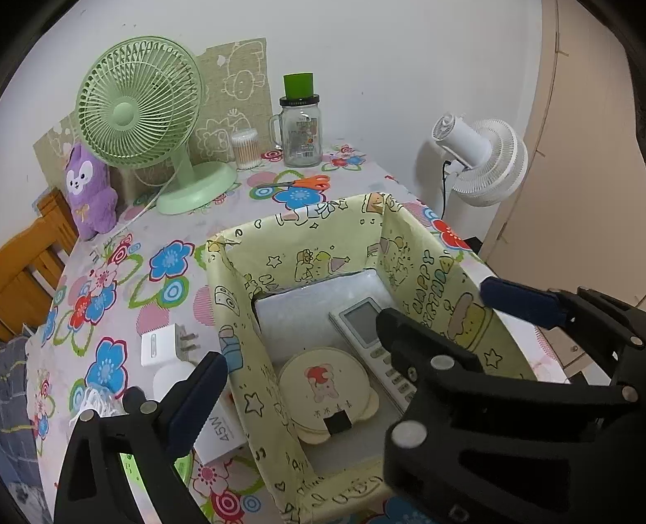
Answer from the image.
Along the viewing direction, how far away is pixel (324,175)? Roughly is fine. Answer in a sentence.
=> The camera is 441 millimetres from pixel (324,175).
Which sits further from the lens, pixel (453,242) or pixel (352,364)? Answer in a sentence.
=> Pixel (453,242) is further.
I'm trying to tell which is farther from the camera, pixel (433,294) or pixel (285,340). Tell me briefly.
=> Pixel (285,340).
I want to know how far pixel (424,362) is from the camera. Roughly is fine. Tell me briefly.
=> Estimated at 68 millimetres.
From where this photo was taken, how far away is pixel (378,303)? Roughly is fine. Tell me briefly.
=> Estimated at 239 millimetres.
How far would I have to move to get from pixel (378,303) to pixel (285,340) in a straight line? Roughly is fine. Tell me briefly.
=> Estimated: 96 millimetres.
